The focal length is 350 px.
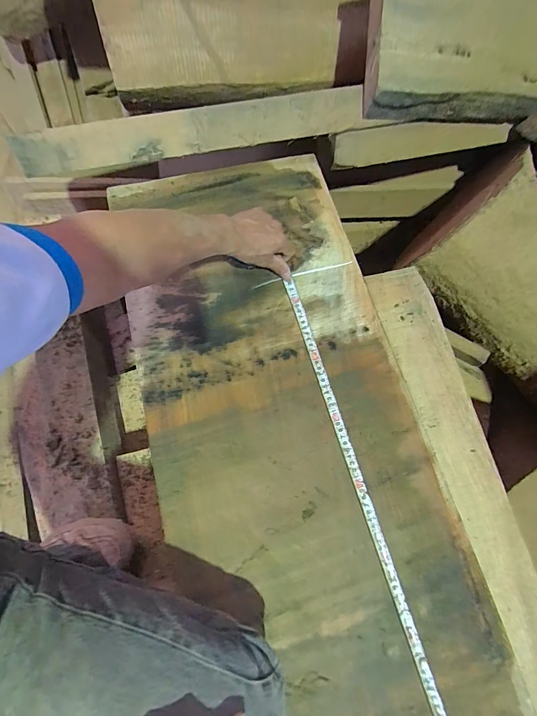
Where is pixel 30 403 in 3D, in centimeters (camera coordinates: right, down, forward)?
(-79.6, 15.2, 117.7)

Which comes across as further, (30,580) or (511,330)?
(511,330)

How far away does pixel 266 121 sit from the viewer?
1.974ft

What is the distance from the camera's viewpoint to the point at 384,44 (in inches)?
20.89

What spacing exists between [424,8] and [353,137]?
0.185 meters

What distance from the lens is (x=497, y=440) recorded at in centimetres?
101.2

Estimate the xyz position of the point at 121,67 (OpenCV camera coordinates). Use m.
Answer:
(-0.265, -0.522, 0.633)

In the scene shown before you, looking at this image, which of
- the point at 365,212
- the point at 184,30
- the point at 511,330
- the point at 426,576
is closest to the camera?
the point at 426,576

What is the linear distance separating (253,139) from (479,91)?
1.273 ft

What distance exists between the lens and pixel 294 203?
63.4cm

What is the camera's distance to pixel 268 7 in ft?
1.935

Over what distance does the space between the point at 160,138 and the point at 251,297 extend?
1.025 ft

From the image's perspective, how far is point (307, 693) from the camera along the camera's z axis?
1.465ft

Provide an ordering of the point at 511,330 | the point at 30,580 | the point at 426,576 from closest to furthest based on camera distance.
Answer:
the point at 30,580, the point at 426,576, the point at 511,330

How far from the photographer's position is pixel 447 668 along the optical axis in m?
0.454

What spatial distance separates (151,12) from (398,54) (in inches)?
15.82

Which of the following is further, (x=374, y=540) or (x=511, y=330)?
(x=511, y=330)

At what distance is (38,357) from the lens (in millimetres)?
741

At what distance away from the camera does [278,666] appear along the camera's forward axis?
381 millimetres

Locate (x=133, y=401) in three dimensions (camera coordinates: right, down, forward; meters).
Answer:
(-0.345, 0.111, 0.899)

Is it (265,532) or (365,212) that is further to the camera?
(365,212)

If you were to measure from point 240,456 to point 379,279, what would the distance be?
0.392 meters

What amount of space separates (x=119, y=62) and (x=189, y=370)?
56.9cm
